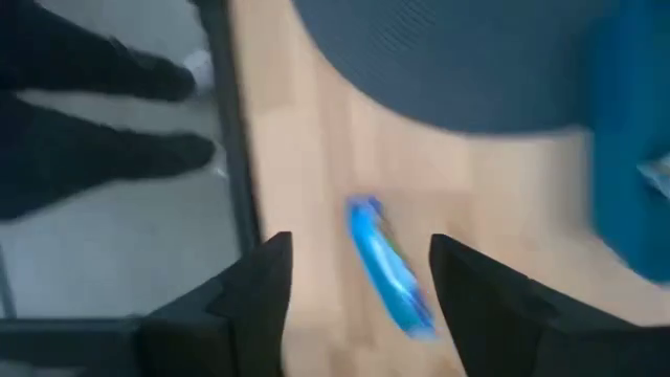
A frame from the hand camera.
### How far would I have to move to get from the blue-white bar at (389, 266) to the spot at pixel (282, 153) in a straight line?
Estimated: 14.0 centimetres.

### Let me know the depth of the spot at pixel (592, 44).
Maybe 23.9 centimetres.

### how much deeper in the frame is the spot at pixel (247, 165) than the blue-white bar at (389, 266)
Around 4.6 centimetres deeper.

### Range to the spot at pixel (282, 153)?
Close to 31.5 centimetres.

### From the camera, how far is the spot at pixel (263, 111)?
Around 31.4 centimetres.

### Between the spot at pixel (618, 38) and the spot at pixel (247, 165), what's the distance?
Just about 29.5 centimetres.

